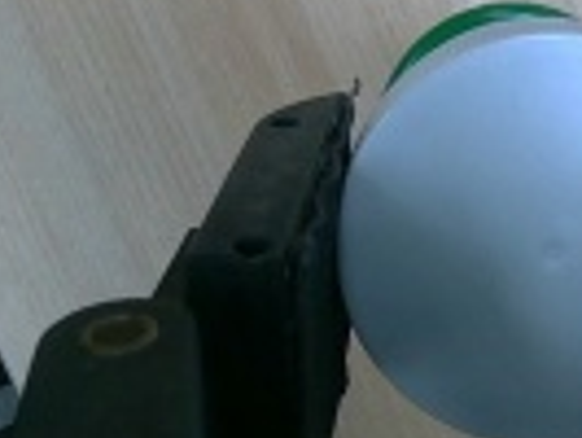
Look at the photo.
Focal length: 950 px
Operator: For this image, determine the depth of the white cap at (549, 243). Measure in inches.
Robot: 3.1 in
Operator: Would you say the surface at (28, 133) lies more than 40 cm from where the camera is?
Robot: nope
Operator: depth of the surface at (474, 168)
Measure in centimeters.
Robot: 8.0 cm
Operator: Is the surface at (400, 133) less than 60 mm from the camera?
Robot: nope
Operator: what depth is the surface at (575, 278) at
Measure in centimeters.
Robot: 8.0 cm
